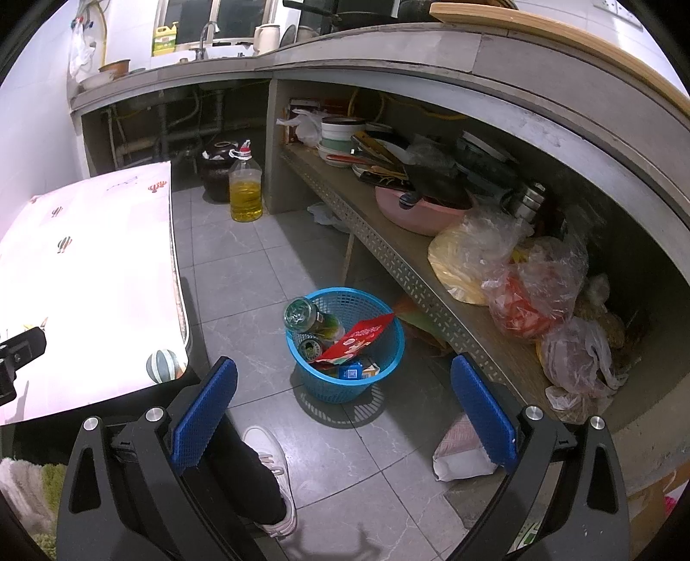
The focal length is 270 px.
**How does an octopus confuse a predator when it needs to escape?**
Many octopuses squirt a cloud of dark ink to hide their getaway.

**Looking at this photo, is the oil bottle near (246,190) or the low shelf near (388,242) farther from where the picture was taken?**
the oil bottle

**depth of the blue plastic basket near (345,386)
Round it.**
approx. 46 cm

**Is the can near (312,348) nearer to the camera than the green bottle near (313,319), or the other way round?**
the green bottle

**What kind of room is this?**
A kitchen

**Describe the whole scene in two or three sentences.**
A kitchen with a gray tiled floor has a long counter with a cluttered shelf beneath it, holding plastic bags, tubs and a pink basin. A blue basket with packets and cans sits on the floor, and a pale table stands on the left. Black gripper jaws with blue pads reach in from the bottom, near someone's white shoe.

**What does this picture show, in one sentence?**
It shows a gripper's view of a cluttered kitchen, with a blue basket of packaged items on the floor beside a shelf full of bags and containers.

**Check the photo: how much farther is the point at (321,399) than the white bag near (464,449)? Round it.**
approx. 18 cm

